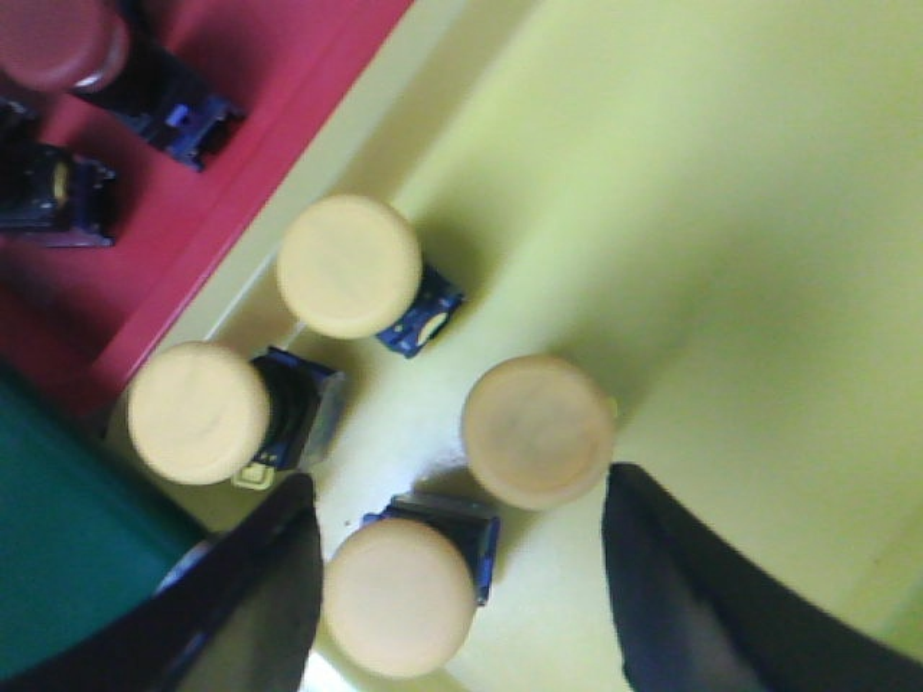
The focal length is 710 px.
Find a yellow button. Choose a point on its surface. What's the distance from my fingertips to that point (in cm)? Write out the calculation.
Where the fingertips would meet: pixel (475, 524), depth ≈ 11.7 cm
Yellow button: pixel (351, 263), depth ≈ 18.0 cm
Ahead = object depth - fingertip depth = 18.0 - 11.7 = 6.3 cm
Right of the fingertips ≈ -3.0 cm
Down from the fingertips ≈ -4.9 cm
Distance = √(ahead² + right² + down²) = √(6.3² + (-3.0)² + (-4.9)²) = 8.5 cm
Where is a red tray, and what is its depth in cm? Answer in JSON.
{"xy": [84, 313], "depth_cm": 27.2}
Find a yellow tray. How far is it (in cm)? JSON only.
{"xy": [668, 198], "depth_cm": 24.2}
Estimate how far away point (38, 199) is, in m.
0.24
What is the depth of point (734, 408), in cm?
23.4
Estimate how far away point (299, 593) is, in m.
0.10
